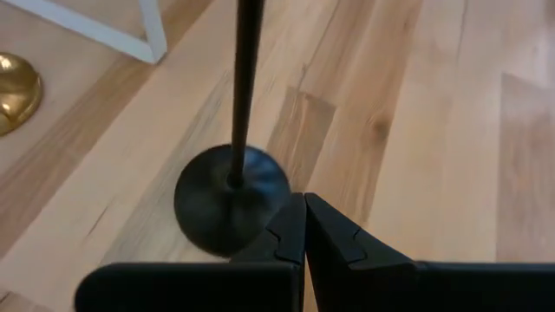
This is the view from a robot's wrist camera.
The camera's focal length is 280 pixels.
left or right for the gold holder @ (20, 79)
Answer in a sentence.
To bring the tool in line with the gold holder @ (20, 79), nudge it left.
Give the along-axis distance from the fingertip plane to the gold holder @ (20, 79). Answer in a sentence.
Only counting the approach direction, the gold holder @ (20, 79) is forward of the fingertip plane by 7.7 centimetres.
